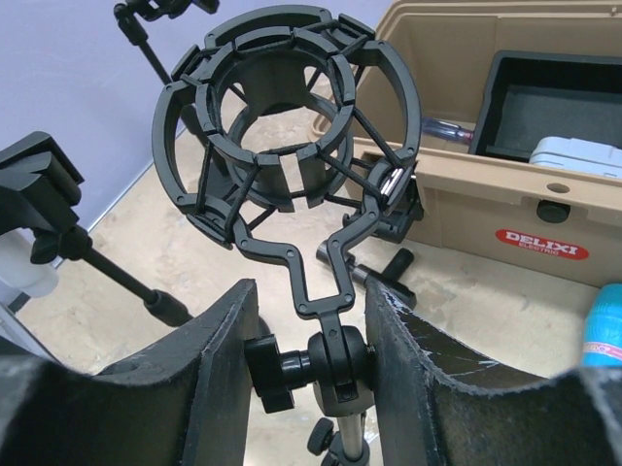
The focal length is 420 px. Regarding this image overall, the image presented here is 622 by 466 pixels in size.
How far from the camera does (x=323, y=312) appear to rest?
129mm

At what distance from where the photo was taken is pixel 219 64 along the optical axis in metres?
0.15

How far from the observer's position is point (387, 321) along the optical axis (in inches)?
4.35

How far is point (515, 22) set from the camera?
428 mm

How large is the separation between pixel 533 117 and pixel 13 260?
503 millimetres

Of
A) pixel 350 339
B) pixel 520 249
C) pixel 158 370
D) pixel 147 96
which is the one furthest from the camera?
pixel 147 96

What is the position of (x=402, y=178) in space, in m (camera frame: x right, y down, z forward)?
(0.031, -0.019, 0.144)

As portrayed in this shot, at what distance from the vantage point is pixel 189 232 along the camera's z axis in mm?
626

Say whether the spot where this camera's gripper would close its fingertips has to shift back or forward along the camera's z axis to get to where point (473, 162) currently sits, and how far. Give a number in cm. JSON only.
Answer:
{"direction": "forward", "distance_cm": 17.7}

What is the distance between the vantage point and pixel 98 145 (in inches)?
28.73

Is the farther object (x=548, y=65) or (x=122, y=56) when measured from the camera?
(x=122, y=56)

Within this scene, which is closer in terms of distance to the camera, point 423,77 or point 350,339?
point 350,339

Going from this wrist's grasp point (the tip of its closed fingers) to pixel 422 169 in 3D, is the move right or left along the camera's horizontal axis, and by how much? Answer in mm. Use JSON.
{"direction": "right", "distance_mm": 89}

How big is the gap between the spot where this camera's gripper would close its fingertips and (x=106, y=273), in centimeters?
24.0

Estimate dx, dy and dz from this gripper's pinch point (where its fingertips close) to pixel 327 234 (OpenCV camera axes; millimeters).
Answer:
(21, -26, 398)

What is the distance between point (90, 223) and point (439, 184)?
0.64 meters

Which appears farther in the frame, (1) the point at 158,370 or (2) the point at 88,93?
(2) the point at 88,93

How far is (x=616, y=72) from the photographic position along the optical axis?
0.41 meters

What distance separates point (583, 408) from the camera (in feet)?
0.11

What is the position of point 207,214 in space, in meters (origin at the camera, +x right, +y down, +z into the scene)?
(-0.036, -0.006, 0.146)

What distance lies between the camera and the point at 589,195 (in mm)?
281

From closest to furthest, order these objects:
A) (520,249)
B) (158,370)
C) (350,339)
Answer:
(158,370) < (350,339) < (520,249)

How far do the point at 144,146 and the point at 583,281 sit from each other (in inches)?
28.81

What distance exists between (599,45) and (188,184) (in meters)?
0.56

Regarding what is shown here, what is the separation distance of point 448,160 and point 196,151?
506 millimetres

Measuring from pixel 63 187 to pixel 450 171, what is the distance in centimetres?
27.0

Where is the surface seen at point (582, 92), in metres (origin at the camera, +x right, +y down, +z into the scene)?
(0.290, -0.150, 0.445)
